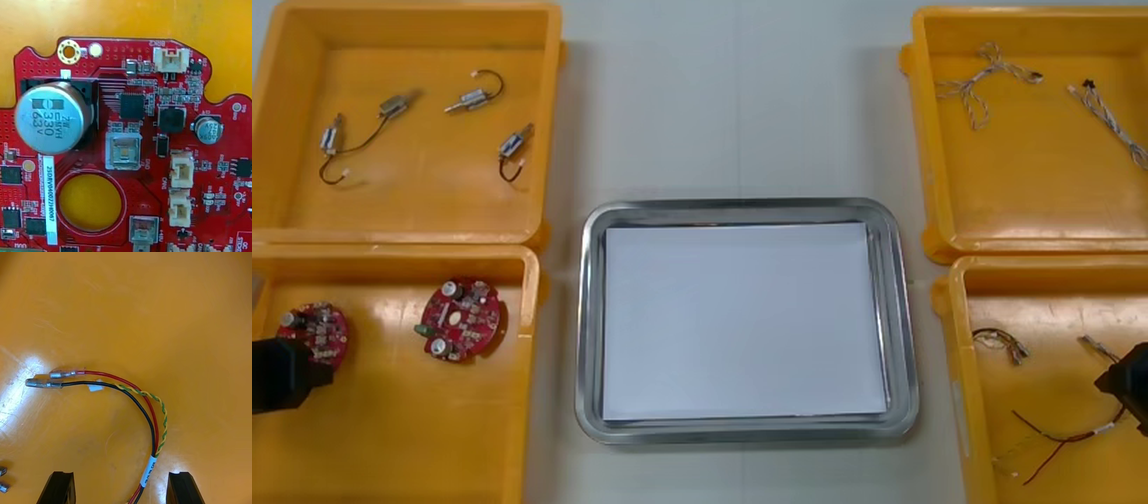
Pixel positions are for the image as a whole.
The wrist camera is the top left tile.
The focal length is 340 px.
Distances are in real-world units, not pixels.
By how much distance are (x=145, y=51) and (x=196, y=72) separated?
0.046 feet

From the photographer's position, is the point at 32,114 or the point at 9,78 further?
the point at 9,78

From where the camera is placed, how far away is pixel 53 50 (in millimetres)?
95

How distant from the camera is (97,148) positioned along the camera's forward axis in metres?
0.092

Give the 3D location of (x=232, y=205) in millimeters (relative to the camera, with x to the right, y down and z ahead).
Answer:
(30, 23, 93)

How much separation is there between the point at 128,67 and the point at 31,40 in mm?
29

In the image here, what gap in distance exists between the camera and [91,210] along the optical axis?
0.097 meters

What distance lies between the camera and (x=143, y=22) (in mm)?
96

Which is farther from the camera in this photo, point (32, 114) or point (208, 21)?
point (208, 21)

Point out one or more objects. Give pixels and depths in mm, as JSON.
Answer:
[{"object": "round red circuit board", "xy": [121, 190], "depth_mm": 94}]

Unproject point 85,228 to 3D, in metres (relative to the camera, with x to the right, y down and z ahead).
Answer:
(-0.012, 0.031, 0.098)

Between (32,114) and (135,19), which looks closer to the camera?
(32,114)

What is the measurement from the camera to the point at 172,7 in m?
0.096

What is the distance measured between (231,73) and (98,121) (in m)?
0.042

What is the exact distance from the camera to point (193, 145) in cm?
9.0

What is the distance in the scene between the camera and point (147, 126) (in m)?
0.090

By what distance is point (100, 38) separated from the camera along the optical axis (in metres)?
0.088

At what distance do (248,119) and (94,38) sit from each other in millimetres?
45
